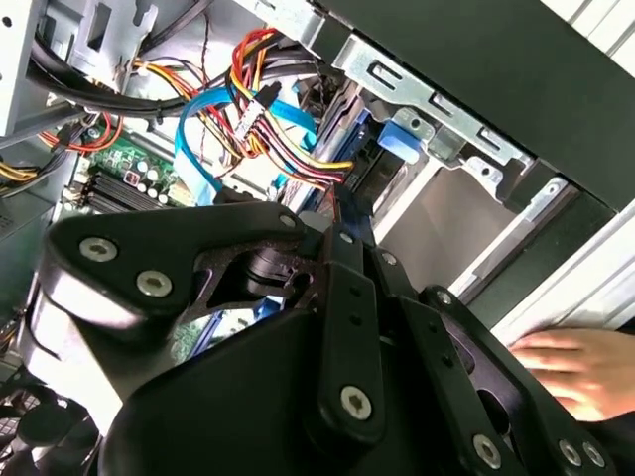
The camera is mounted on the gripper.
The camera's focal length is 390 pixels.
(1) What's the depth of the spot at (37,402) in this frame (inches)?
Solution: ~13.6in.
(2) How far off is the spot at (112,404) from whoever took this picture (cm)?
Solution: ~6.3cm.
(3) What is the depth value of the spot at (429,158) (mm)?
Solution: ~164mm.
